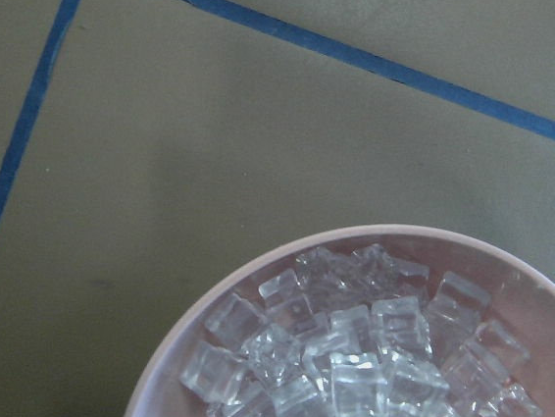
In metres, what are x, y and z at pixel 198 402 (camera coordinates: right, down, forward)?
(-0.039, 0.096, 0.226)

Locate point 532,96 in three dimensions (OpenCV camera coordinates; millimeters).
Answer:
(151, -66, 267)

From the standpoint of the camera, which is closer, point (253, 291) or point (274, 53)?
point (253, 291)

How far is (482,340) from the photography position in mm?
219

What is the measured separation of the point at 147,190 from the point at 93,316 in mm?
78

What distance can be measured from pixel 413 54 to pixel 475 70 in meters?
0.038

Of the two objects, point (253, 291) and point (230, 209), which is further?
point (230, 209)

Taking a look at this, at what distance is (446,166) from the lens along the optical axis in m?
0.266

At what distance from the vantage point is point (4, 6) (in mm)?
251

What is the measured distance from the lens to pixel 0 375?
0.852 ft

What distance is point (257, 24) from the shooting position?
258 mm

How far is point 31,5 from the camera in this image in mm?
251

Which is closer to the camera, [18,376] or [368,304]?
[368,304]

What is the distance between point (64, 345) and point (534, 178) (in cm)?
29.1

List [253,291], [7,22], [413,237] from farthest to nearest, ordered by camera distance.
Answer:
[7,22]
[253,291]
[413,237]

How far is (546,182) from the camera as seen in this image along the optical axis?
27.0cm

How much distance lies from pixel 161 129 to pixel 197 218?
5.5 centimetres

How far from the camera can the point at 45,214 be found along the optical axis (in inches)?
10.12

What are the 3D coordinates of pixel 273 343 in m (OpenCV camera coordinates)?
(-0.002, 0.063, 0.213)

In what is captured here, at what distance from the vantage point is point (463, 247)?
0.176 meters

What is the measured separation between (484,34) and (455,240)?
0.517ft

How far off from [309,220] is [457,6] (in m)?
0.152

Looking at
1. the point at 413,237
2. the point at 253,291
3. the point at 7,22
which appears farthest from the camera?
the point at 7,22
